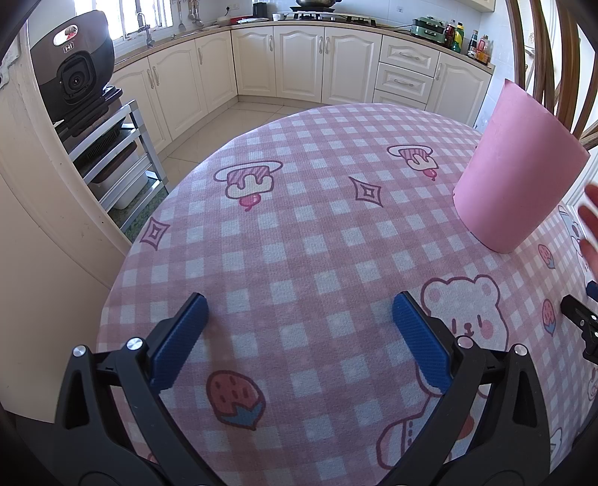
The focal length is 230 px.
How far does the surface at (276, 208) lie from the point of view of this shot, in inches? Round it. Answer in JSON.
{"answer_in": 6}

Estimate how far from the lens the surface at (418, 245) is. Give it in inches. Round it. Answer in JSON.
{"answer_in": 5}

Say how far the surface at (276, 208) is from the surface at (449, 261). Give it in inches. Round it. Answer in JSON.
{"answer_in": 5}

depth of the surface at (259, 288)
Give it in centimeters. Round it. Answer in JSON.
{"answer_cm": 12}

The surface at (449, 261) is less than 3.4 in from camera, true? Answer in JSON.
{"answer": false}

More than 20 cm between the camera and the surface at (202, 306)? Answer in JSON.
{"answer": false}

